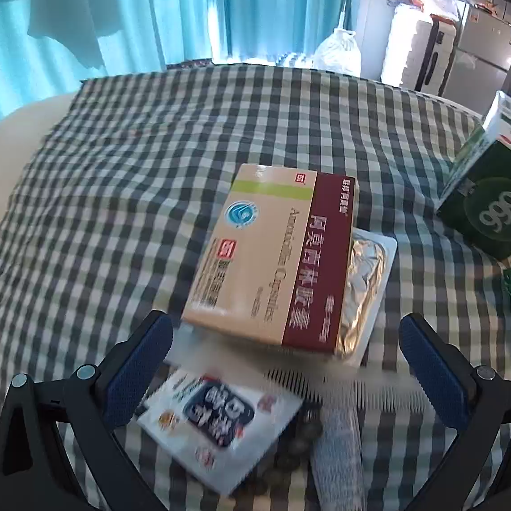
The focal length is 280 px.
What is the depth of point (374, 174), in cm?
20.3
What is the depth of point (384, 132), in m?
0.23
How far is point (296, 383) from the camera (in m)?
0.13
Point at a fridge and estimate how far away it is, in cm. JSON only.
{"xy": [483, 55], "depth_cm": 97.5}
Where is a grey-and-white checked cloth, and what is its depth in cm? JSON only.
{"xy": [102, 233], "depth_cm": 17.3}
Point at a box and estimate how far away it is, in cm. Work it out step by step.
Location: (272, 273)
Edges: (208, 243), (347, 266)
Size in the image = √((347 − 208)² + (266 − 243)²) = 141 px
Actual size ≈ 7.2 cm
Distance = focal length × actual size / size in the image = 280 × 7.2 / 141 = 14.3 cm
